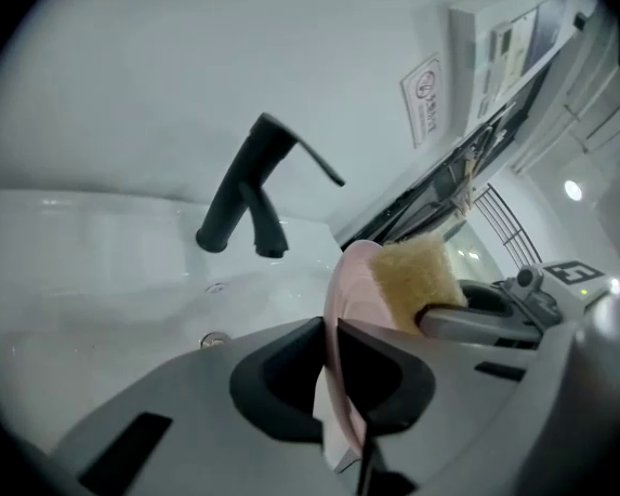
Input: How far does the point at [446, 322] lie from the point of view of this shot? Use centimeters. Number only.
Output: 8.4
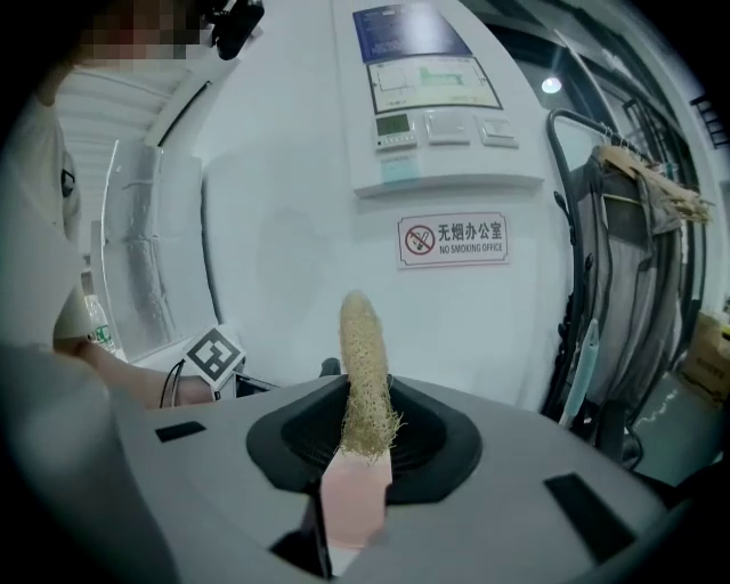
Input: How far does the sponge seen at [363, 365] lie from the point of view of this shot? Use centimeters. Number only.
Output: 9.0
